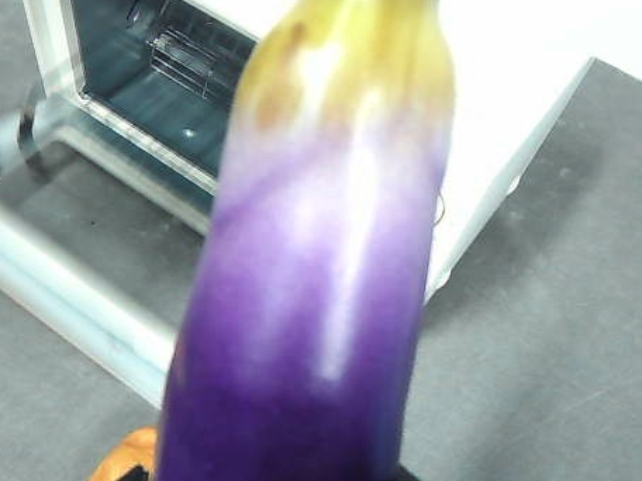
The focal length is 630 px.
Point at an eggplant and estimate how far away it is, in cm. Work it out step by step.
Location: (306, 377)
Edges: (184, 317), (415, 348)
Size in pixels = sqrt((415 - 184)^2 + (348 - 317)^2) = 233 px
Actual size: about 3.3 cm
Depth = focal length * actual size / size in pixels = 630 * 3.3 / 233 = 8.9 cm
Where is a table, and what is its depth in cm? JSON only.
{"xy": [587, 391], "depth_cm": 49.7}
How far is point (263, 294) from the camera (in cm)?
8.2
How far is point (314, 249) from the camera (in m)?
0.082
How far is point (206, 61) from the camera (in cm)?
58.4
